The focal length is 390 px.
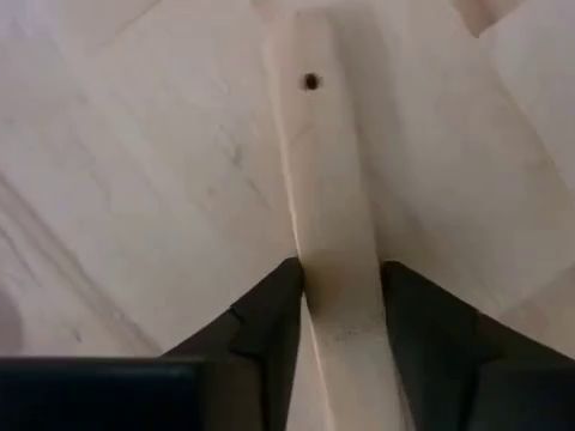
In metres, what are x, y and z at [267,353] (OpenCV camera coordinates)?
(-0.003, 0.022, 0.062)

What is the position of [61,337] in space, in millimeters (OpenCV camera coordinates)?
(-61, 33, 108)

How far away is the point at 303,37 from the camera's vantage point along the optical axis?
3.77 inches

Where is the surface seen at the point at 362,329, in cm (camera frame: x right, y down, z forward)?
(2.0, 3.1, 10.2)

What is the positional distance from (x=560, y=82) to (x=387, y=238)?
6.0cm

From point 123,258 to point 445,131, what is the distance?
9.1cm

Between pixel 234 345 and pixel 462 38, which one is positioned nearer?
pixel 234 345

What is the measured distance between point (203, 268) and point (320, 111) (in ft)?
0.169

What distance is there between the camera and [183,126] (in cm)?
10.1

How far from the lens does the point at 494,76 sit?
0.096 metres

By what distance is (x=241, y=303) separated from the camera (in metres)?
0.079

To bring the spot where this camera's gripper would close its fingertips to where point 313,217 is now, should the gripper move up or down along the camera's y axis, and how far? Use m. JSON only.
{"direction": "up", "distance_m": 0.020}

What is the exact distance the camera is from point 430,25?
97mm

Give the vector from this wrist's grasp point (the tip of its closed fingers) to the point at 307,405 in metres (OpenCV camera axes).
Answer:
(-0.011, 0.034, 0.001)

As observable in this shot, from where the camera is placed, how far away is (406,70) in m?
0.098

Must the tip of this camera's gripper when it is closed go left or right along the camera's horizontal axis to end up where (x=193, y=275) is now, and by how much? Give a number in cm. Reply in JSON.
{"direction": "left", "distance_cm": 4.1}

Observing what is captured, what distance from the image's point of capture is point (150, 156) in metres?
0.102

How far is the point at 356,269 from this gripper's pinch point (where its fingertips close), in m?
0.010

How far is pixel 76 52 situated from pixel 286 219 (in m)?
0.068

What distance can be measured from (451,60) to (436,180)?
3.1cm

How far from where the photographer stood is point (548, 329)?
0.103 metres

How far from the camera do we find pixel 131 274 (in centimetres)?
10.6

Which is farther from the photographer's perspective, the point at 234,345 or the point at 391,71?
the point at 391,71

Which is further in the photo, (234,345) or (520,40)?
(520,40)

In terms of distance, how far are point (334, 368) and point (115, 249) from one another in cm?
6.7
